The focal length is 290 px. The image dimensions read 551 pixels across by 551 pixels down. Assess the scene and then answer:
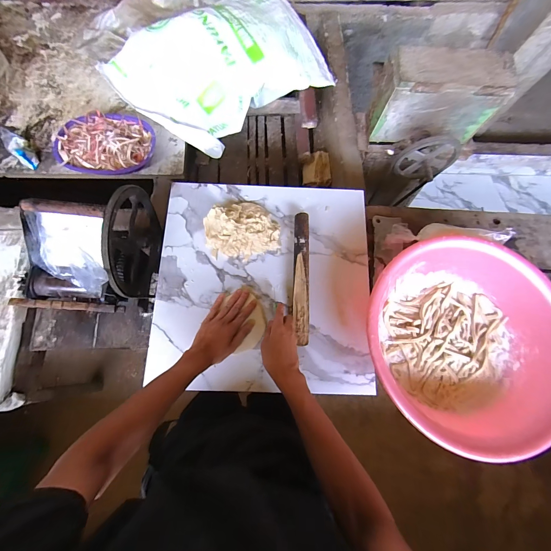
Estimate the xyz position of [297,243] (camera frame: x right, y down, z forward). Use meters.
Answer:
(0.051, -0.075, 0.667)

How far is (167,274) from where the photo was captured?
663 millimetres

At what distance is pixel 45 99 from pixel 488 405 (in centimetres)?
163.0

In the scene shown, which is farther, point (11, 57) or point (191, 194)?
point (11, 57)

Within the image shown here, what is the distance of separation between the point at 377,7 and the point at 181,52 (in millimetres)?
979

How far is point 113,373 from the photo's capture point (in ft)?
4.390

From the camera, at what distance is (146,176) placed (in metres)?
0.974

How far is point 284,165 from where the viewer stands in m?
1.226

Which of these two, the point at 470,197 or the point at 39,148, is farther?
the point at 470,197

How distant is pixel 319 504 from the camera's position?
354 mm

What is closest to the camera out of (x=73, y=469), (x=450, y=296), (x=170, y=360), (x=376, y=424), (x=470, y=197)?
(x=73, y=469)

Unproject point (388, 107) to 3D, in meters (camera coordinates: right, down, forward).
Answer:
(0.339, -0.507, 0.862)

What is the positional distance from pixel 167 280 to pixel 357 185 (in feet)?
2.501

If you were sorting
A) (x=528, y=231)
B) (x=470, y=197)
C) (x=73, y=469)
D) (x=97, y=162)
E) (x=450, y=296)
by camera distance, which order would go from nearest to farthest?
(x=73, y=469)
(x=450, y=296)
(x=528, y=231)
(x=97, y=162)
(x=470, y=197)

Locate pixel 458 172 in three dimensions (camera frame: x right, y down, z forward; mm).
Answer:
(1115, -630, 1746)

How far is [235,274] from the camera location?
667 mm

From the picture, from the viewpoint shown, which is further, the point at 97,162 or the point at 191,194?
the point at 97,162

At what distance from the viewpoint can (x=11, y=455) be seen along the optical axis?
1.187m

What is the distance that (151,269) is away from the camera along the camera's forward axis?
0.818 meters

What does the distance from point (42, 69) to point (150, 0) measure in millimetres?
484

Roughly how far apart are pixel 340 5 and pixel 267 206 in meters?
1.169

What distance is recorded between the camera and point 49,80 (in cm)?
104.1

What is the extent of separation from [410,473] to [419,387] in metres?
1.191
